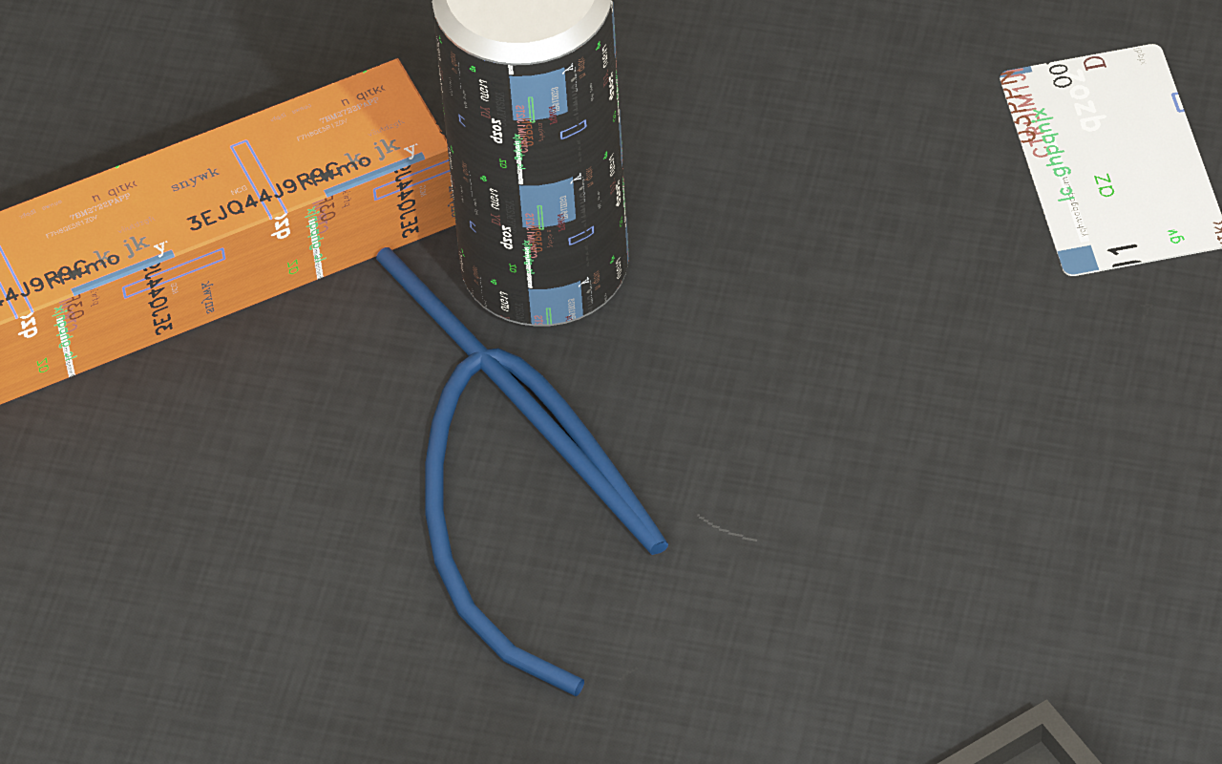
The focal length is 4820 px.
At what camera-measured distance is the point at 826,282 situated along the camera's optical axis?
1.51 metres

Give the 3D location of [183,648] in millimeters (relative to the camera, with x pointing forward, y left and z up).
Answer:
(1439, 128, -80)

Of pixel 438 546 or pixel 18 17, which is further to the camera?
pixel 18 17

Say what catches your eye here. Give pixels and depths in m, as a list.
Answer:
- can [535,154]: 1.433 m

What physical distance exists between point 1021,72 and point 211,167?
0.27 meters

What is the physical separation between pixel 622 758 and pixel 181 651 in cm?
13.8

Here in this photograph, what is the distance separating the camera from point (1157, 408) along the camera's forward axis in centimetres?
147.7

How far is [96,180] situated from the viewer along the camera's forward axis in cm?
149.8

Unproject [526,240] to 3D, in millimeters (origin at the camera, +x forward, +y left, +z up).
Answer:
(1467, 26, 43)

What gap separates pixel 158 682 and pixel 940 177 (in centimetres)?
30.3

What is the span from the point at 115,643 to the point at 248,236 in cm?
13.7

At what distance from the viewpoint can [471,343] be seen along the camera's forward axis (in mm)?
1496

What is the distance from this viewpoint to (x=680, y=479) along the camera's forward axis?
146.9 cm

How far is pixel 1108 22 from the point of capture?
1.57 m

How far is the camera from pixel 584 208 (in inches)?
57.54

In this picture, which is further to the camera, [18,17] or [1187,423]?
[18,17]

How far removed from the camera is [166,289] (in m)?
1.49
